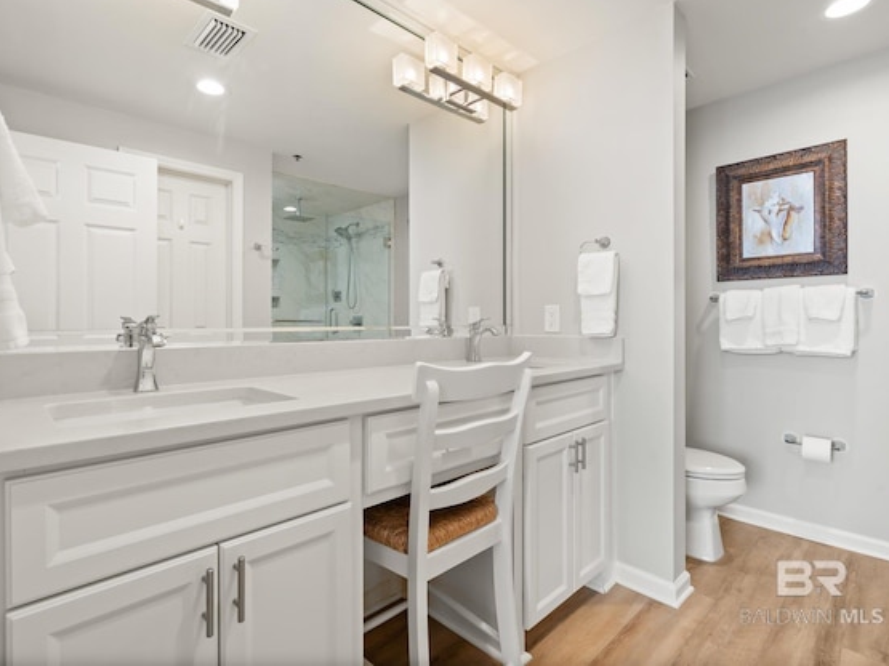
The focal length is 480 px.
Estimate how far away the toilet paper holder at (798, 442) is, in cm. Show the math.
Endpoints: (782, 438), (846, 447)
Actual size ≈ 30.5 cm
Apparent size = sqrt((846 - 782)^2 + (447 - 438)^2) = 65 px
Distance from the camera = focal length * actual size / apparent size = 480 * 30.5 / 65 = 225.2 cm
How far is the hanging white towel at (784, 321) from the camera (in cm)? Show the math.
Endpoints: (781, 286), (781, 350)
Actual size ≈ 31.6 cm
Apparent size = 350 - 286 = 64 px
Distance from the camera = focal length * actual size / apparent size = 480 * 31.6 / 64 = 237.0 cm
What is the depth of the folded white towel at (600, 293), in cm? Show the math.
Endpoints: (597, 250), (597, 337)
Actual size ≈ 36.2 cm
Apparent size = 337 - 250 = 87 px
Distance from the camera = focal length * actual size / apparent size = 480 * 36.2 / 87 = 199.7 cm
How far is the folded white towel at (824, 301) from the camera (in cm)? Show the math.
Endpoints: (802, 301), (845, 301)
Actual size ≈ 19.7 cm
Apparent size = 845 - 802 = 43 px
Distance from the camera = focal length * actual size / apparent size = 480 * 19.7 / 43 = 219.9 cm
